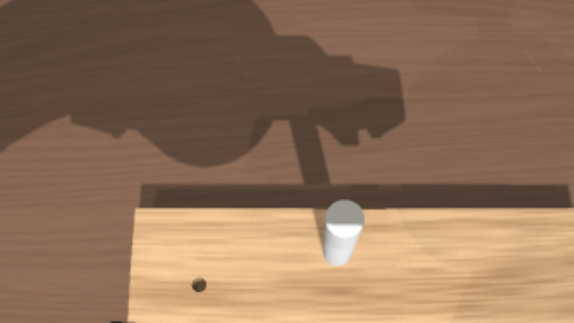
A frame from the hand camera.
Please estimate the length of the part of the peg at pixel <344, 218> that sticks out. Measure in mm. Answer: 61 mm.
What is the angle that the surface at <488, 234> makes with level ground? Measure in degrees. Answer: 0 deg.
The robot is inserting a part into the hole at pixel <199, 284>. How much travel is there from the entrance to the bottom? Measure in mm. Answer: 11 mm.
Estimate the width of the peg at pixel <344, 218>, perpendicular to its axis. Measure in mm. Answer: 12 mm.
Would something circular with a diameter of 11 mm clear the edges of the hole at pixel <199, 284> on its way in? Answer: No.
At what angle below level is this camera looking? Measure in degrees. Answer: 70 deg.
